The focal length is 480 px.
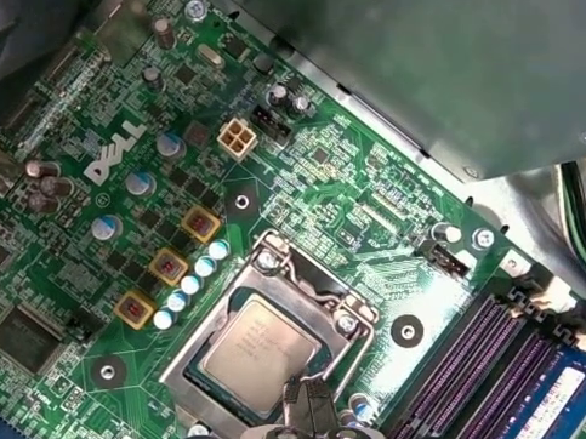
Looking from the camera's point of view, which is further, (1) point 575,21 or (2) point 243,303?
(2) point 243,303

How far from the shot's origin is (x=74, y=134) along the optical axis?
0.167 m

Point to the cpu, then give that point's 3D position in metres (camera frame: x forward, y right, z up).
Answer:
[252,351], at (0.164, -0.014, -0.045)

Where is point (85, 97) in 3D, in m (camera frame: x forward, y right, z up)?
(0.167, -0.074, 0.043)

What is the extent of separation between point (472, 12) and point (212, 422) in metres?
0.145

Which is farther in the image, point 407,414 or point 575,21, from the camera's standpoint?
point 407,414

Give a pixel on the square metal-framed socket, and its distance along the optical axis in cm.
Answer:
(318,280), 17.2 cm

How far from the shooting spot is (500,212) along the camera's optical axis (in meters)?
0.188

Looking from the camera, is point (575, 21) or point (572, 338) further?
point (572, 338)

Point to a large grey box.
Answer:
(437, 27)

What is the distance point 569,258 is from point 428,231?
59 millimetres

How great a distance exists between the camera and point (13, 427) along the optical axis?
0.161m

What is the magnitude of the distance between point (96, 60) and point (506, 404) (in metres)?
0.189

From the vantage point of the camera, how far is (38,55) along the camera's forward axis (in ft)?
0.372

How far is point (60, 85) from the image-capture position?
166 mm

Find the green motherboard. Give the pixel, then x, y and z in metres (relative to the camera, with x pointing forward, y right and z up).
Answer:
[72,280], at (0.165, -0.077, -0.021)

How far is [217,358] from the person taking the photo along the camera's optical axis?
0.163 meters

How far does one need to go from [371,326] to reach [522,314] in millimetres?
53

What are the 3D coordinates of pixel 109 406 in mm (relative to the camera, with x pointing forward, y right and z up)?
(165, -64, -65)

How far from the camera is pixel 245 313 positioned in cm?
16.4

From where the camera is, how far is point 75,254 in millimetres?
165
